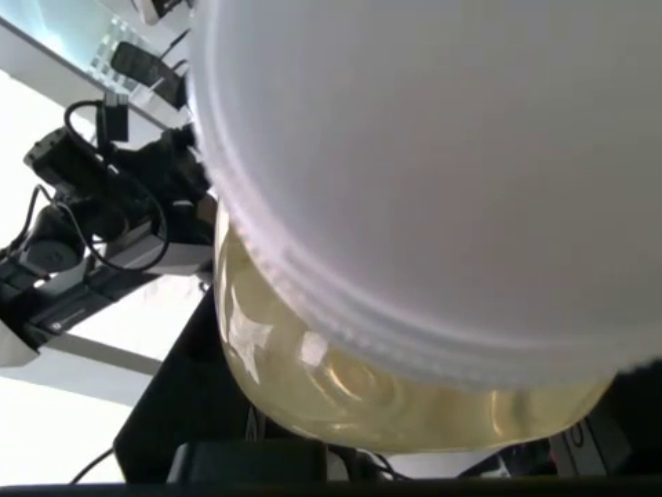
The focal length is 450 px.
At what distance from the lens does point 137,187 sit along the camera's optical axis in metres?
0.492

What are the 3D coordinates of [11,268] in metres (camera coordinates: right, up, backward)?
(-0.370, -0.023, -0.534)

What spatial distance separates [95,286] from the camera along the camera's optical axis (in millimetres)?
545

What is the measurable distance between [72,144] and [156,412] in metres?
0.460

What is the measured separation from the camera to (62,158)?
452 millimetres

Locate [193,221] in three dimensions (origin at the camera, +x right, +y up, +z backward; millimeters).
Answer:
(-158, 31, -529)

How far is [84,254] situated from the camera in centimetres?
53.2

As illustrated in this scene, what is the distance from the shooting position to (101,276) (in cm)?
53.9

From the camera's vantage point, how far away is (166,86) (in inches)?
123.26

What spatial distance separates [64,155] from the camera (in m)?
0.453

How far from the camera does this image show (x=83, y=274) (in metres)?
0.541

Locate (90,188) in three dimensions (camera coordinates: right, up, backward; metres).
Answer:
(-0.248, 0.062, -0.474)

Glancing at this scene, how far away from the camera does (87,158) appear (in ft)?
1.521
